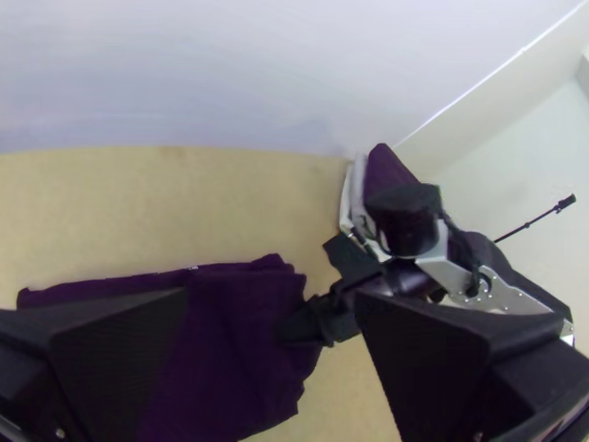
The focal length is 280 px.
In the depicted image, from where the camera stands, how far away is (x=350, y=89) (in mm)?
632

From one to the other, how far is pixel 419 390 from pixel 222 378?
0.28 metres

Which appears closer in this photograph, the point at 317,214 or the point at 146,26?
the point at 146,26

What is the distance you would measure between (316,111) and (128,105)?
0.44m

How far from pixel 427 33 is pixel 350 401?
0.77 meters

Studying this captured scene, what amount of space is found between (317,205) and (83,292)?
0.42 meters

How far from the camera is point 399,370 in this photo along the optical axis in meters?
0.07

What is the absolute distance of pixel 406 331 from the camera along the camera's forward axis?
0.07 metres

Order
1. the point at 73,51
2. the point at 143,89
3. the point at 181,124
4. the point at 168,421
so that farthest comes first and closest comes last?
the point at 181,124, the point at 143,89, the point at 73,51, the point at 168,421

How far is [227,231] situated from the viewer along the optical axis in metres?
0.39

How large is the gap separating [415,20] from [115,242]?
68.5cm

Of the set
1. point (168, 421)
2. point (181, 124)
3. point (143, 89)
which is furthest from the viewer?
point (181, 124)

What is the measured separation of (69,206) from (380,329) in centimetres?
34.4

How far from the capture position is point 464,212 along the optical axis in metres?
1.74

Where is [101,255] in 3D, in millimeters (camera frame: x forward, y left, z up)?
(262, 215, -39)

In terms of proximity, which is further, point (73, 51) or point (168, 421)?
point (73, 51)

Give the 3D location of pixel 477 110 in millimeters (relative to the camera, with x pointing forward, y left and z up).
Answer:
(1032, -854, 504)

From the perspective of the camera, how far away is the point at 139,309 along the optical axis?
67 millimetres

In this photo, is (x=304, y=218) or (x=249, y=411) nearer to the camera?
(x=249, y=411)

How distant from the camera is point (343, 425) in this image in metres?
0.35

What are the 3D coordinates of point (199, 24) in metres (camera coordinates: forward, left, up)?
(0.329, 0.134, 0.296)

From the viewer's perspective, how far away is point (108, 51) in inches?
11.41

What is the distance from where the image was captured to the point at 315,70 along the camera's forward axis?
529mm
